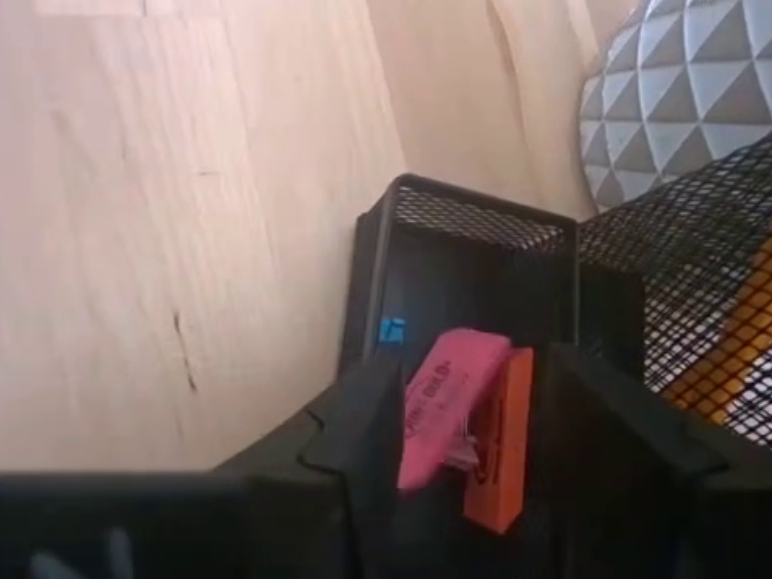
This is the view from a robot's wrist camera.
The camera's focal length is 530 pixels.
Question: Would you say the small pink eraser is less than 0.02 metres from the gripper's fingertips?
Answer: No.

